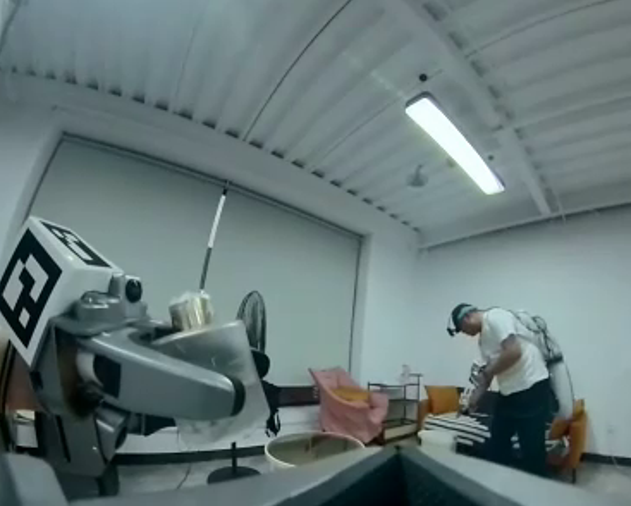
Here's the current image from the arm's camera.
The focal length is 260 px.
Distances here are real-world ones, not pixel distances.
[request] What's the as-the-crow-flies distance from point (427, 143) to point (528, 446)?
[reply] Approximately 258 centimeters.
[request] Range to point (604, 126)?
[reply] Approximately 125 centimeters.
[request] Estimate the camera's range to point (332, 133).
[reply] Approximately 243 centimeters.
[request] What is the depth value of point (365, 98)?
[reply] Approximately 199 centimeters.
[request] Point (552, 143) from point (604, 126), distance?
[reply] Approximately 48 centimeters.
